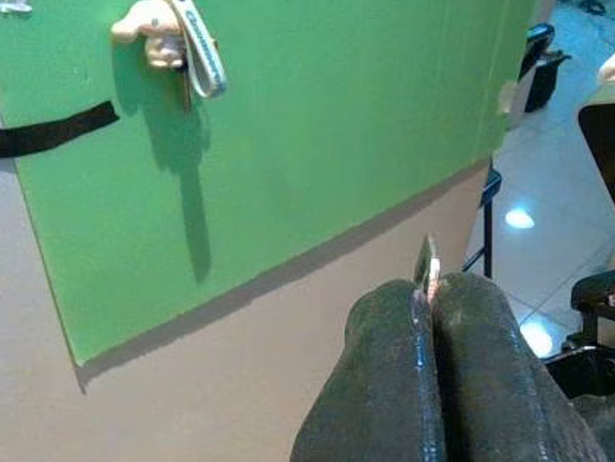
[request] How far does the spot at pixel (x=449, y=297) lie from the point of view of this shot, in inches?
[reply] About 3.4 inches from the camera.
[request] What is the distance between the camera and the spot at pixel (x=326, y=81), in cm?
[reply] Its depth is about 49.1 centimeters.
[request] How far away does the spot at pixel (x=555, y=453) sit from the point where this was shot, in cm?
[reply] 5.7 centimeters, roughly.
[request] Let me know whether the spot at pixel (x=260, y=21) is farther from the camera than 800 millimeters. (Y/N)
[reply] N
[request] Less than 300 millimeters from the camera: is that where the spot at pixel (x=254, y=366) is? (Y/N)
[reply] N
